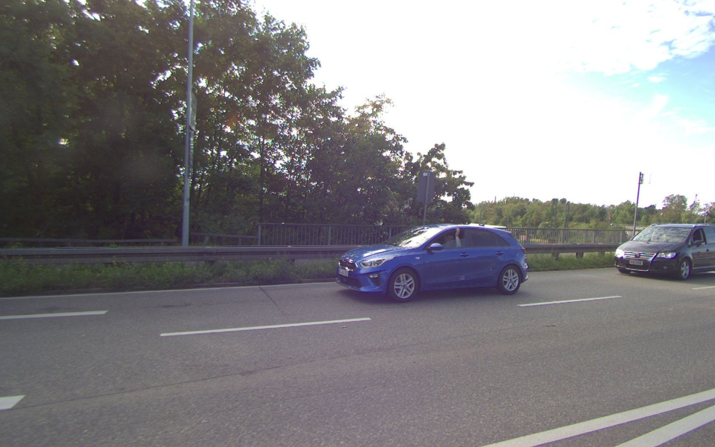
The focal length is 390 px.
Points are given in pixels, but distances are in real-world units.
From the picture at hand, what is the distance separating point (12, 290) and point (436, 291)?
8129 millimetres

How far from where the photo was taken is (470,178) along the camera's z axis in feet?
61.0

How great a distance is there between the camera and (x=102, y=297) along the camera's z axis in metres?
7.29

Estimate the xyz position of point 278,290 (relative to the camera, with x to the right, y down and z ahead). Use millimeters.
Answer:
(-1632, 1335, 8164)

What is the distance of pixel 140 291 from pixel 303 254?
375 centimetres

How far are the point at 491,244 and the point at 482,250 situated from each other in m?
0.33

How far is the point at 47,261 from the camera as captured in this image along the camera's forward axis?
794 cm

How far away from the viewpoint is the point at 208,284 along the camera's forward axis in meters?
8.56

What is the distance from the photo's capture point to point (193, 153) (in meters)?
12.5

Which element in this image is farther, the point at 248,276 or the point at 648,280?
the point at 648,280

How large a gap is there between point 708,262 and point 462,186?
9452 mm

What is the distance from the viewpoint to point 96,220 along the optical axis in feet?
42.8

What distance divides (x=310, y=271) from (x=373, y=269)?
2.84m

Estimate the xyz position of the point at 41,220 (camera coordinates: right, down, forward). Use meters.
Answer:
(-10.57, -0.08, 13.18)

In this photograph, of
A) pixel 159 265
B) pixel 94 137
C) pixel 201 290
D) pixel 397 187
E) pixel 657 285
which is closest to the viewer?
pixel 201 290

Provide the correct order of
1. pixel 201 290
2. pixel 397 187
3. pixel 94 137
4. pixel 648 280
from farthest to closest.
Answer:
1. pixel 397 187
2. pixel 94 137
3. pixel 648 280
4. pixel 201 290

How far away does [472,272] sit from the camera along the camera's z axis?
804 centimetres

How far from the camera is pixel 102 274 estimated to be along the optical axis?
8016 mm

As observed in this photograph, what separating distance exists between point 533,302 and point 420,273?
2.16 metres

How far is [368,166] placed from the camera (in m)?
17.4

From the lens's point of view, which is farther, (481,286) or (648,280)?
(648,280)

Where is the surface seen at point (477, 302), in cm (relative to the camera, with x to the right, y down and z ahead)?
(222, 139, 727)

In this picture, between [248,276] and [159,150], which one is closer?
[248,276]
